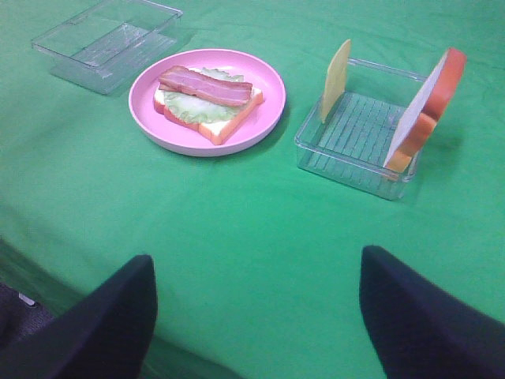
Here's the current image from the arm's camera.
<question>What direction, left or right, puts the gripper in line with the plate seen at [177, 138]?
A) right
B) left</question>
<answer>B</answer>
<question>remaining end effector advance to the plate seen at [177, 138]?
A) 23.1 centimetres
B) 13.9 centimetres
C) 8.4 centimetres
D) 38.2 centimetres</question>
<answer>D</answer>
